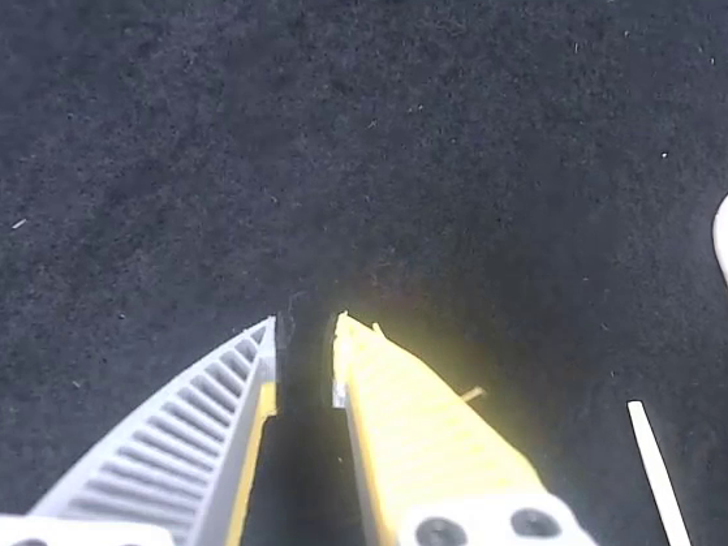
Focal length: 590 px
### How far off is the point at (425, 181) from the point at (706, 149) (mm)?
102

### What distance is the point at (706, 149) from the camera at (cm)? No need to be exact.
20

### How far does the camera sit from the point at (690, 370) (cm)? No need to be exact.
20

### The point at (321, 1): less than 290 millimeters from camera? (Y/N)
Y.

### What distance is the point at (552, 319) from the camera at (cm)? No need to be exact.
18

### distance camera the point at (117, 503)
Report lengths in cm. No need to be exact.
8

